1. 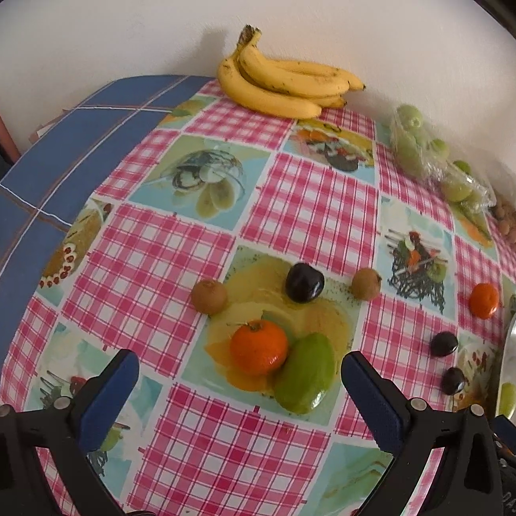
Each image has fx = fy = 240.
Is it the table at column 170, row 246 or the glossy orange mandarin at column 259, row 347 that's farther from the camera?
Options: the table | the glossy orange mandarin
the table
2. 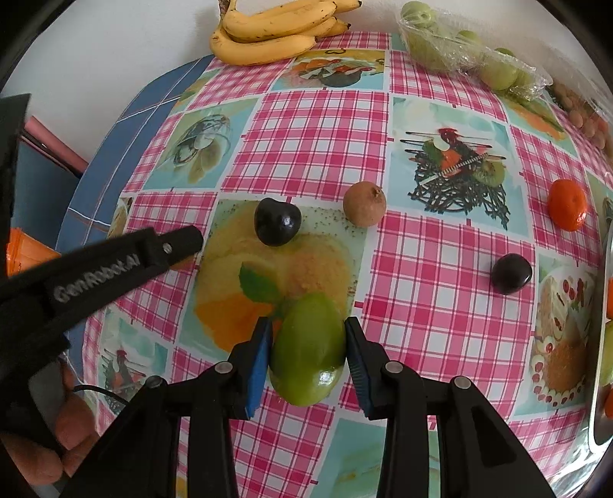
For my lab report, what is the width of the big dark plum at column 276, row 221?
28 mm
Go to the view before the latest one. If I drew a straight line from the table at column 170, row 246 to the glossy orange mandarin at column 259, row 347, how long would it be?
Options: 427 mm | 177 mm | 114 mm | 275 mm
114 mm
